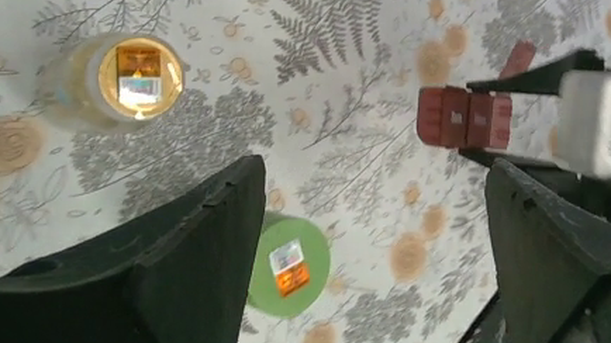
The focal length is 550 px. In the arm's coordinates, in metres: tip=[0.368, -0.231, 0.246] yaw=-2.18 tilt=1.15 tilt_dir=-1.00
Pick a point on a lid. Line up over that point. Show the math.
Lid: pixel (141, 72)
Where the gripper would land: (120, 168)
Offset right in the picture: about -0.022 m, after correcting for the viewing angle (in raw pixels, the point is right of the landing spot)
Offset up in the picture: about 0.042 m
Picture right, in the arm's axes = (cos(yaw), sin(yaw)) = (cos(-2.18), sin(-2.18)) = (-0.572, -0.820)
Picture up, in the arm's axes = (-sin(yaw), cos(yaw)) = (0.820, -0.572)
Move = offset right * picture right + offset up * picture up = -0.022 * (-0.572, -0.820) + 0.042 * (0.820, -0.572) = (0.047, -0.006) m
Target = tip + move = (0.368, -0.231) + (0.047, -0.006) = (0.415, -0.237) m
Distance to move = sqrt(0.047^2 + (-0.006)^2) = 0.047 m
Lined up before moving (within 0.02 m)? 0.047 >= 0.02, so no
